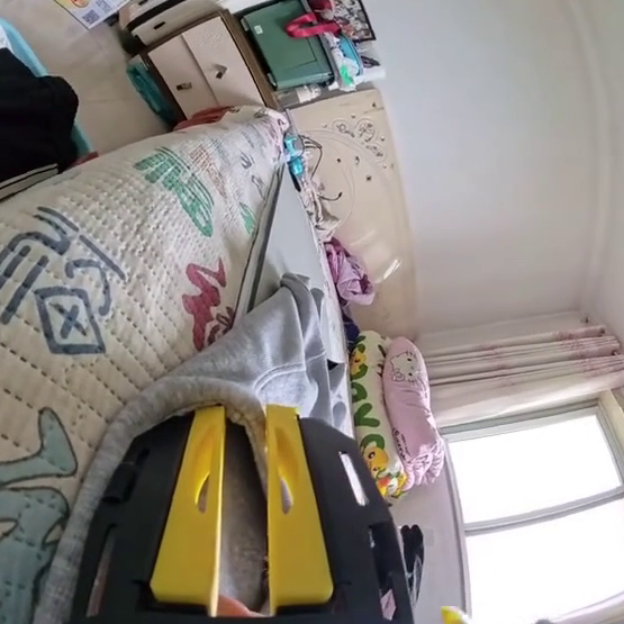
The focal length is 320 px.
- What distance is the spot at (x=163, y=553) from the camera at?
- About 0.050 meters.
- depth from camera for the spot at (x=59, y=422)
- 0.081 meters.
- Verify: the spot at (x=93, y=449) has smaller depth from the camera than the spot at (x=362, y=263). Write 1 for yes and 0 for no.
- 1
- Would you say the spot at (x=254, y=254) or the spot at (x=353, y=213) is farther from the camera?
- The spot at (x=353, y=213) is more distant.
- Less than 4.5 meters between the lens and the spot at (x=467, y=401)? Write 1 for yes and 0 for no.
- 1
